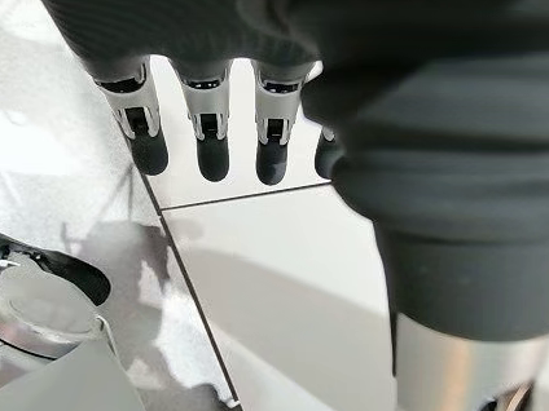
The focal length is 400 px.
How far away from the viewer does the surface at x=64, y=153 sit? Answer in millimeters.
It's roughly 659 mm from the lens.

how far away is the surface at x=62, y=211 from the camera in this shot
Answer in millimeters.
Depth: 651 mm.

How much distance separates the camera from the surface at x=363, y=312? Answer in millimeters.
Maybe 350 mm.

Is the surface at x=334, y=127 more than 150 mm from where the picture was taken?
No.

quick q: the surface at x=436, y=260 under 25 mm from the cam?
No.

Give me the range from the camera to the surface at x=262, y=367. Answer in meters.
I'd say 0.554 m.

